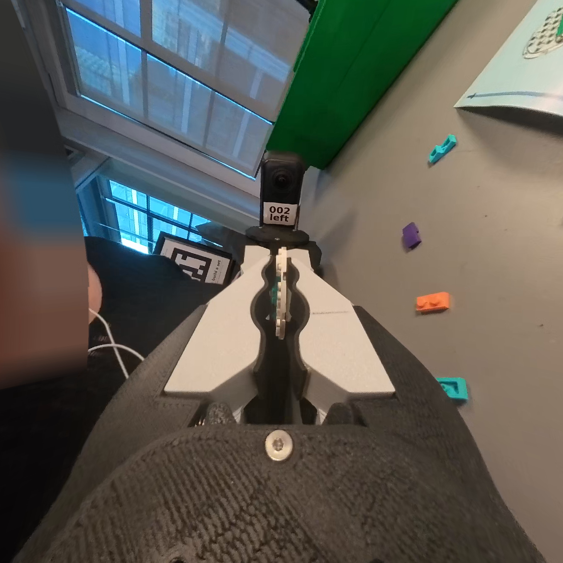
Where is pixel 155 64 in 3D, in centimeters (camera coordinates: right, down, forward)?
(-122.6, -211.6, 230.5)

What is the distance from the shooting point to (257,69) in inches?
88.25

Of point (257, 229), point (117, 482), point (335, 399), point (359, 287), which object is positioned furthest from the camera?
point (257, 229)

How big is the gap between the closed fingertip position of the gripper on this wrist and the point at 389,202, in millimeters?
113

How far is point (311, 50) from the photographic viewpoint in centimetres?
24.4

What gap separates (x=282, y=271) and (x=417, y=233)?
0.094m

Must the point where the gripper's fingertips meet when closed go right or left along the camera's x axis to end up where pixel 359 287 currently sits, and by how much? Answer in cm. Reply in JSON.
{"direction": "right", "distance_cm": 6.5}

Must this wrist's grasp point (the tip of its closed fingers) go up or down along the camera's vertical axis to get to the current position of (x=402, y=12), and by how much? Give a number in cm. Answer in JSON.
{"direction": "up", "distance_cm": 22.8}

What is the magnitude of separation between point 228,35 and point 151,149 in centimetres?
149.0

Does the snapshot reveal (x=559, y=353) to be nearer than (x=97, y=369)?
Yes

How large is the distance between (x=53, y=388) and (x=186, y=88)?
124.70 inches

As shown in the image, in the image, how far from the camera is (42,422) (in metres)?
0.165

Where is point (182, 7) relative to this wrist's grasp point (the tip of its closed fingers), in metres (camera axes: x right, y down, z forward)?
(-0.823, -2.276, 1.818)

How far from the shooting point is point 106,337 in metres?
0.224

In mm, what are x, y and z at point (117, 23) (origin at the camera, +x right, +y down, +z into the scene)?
(-1456, -2289, 2097)

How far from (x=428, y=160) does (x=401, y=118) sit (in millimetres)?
87

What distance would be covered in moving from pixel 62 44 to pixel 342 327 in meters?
3.734

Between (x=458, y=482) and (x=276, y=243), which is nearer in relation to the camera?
(x=458, y=482)

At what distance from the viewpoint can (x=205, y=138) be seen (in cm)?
280.6

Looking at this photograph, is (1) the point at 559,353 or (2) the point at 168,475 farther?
(1) the point at 559,353

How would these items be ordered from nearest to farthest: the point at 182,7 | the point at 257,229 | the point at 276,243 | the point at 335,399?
the point at 335,399
the point at 276,243
the point at 257,229
the point at 182,7

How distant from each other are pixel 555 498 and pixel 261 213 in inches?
11.04

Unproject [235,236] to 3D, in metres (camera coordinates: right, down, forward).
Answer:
(-0.622, -0.607, 3.204)

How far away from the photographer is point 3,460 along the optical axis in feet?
0.486

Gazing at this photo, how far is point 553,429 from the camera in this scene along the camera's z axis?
75 millimetres

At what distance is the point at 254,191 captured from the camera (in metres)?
3.206

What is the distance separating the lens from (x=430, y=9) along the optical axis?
20.8cm
